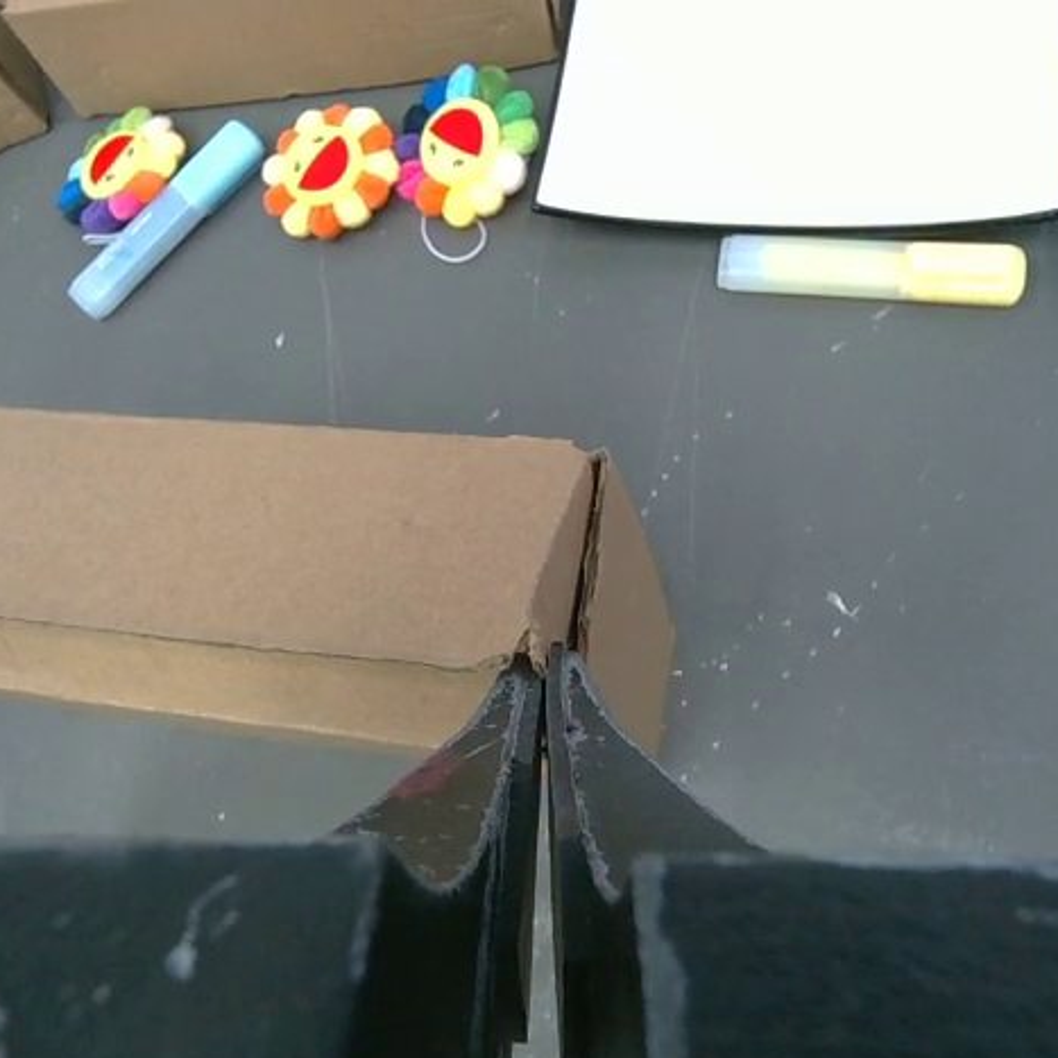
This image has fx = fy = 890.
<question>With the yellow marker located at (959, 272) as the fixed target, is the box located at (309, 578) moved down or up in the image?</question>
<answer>Up</answer>
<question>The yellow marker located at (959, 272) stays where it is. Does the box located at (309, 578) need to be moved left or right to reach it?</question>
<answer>Right</answer>
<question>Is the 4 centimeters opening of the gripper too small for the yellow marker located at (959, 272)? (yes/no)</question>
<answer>No</answer>
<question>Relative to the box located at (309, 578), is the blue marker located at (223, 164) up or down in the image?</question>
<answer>Up</answer>
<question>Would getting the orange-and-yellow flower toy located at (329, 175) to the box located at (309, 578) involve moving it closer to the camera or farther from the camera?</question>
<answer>Closer</answer>
